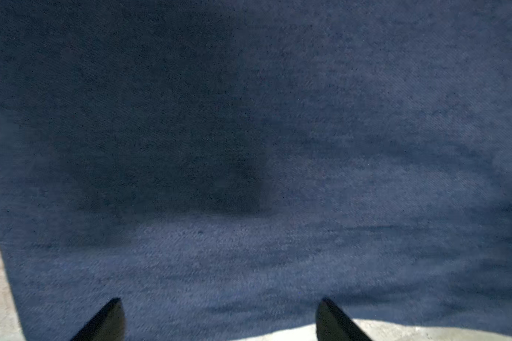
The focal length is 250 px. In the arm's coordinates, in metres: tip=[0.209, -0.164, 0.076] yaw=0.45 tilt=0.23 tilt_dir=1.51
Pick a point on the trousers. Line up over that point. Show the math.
Trousers: at (254, 112)
Spot straight below the gripper: (212, 241)
Gap right in the picture ≈ 0.021 m
Gap up in the picture ≈ 0.065 m
Picture right, in the arm's axes = (cos(yaw), sin(yaw)) = (cos(0.45), sin(0.45)) = (0.900, 0.435)
Picture up, in the arm's axes = (-sin(yaw), cos(yaw)) = (-0.435, 0.900)
Move = gap right × picture right + gap up × picture up = 0.021 × (0.900, 0.435) + 0.065 × (-0.435, 0.900) = (-0.009, 0.068) m
Goal = tip + move = (0.209, -0.164) + (-0.009, 0.068) = (0.200, -0.096) m
Distance to move = √((-0.009)² + 0.068²) = 0.069 m
Lined up before the move (within 0.02 m)? 0.069 ≥ 0.02, so no
